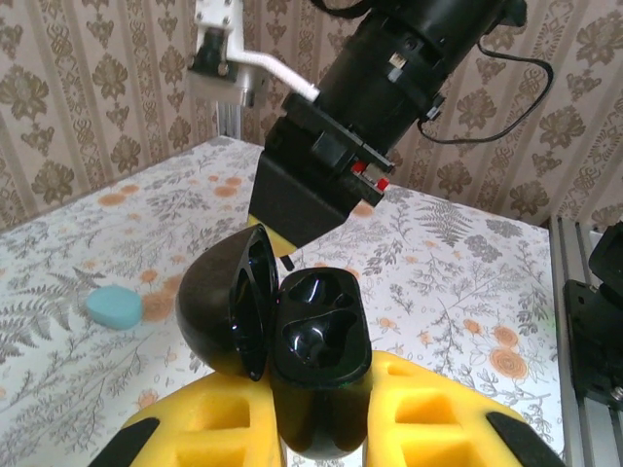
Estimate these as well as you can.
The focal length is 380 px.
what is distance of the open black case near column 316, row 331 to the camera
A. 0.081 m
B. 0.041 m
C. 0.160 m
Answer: A.
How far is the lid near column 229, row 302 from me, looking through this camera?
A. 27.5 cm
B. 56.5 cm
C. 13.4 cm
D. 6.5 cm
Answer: D.
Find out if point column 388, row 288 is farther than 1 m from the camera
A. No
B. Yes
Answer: A.
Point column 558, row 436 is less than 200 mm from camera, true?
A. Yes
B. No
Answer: B.
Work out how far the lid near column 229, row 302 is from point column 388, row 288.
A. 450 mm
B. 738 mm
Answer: A.
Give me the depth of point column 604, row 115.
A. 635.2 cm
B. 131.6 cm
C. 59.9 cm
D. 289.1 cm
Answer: C.
